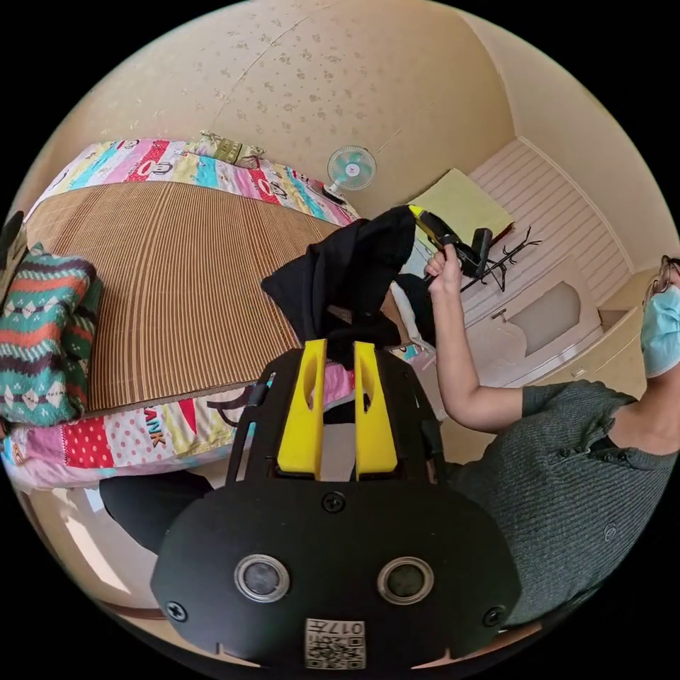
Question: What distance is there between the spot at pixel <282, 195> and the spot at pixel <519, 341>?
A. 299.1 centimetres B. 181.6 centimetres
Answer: A

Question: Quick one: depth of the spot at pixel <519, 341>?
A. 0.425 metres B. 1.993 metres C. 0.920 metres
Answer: B

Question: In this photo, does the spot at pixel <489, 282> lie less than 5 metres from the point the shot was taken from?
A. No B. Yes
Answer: B

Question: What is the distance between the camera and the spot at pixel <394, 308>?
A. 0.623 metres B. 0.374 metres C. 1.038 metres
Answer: C

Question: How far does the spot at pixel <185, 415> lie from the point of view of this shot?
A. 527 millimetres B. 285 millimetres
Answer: B

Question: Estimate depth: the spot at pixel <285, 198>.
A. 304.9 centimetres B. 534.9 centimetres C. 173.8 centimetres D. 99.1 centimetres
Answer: D

